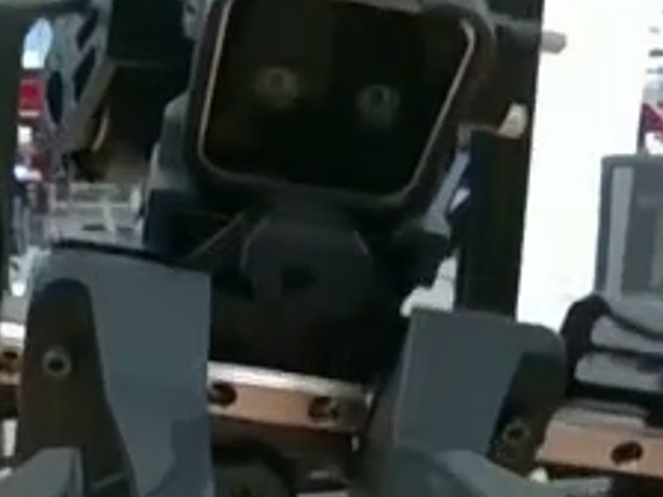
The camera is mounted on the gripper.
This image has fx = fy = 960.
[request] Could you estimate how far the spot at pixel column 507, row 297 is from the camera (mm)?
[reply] It's about 680 millimeters away.
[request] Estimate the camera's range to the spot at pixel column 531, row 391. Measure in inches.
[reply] Approximately 7.0 inches.
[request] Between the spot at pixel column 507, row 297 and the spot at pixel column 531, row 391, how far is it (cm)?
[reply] 50.9 centimeters or so.
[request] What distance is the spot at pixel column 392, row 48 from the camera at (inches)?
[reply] Somewhere near 6.9 inches.
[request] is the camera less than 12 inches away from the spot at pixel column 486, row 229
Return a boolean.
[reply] False
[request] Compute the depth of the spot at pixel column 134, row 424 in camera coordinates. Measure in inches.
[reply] Roughly 5.8 inches.
